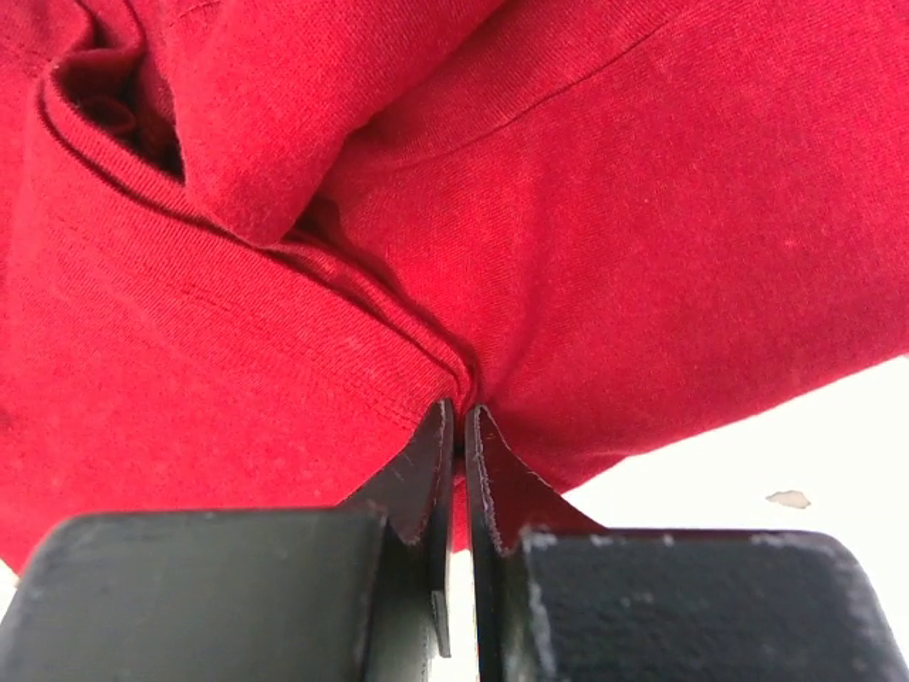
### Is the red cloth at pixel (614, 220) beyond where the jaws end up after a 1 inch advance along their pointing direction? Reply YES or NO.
NO.

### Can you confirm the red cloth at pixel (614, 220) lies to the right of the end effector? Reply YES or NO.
YES.

